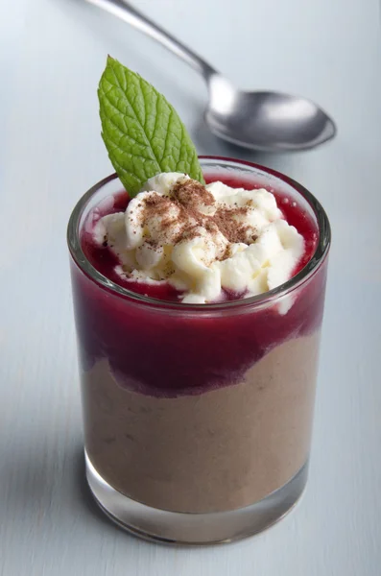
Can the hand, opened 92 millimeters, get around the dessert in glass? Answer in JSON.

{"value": true}

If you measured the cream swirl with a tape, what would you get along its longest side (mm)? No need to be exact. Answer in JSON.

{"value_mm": 48}

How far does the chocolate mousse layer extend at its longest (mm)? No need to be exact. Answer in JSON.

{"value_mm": 55}

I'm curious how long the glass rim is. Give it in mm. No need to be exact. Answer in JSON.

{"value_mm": 59}

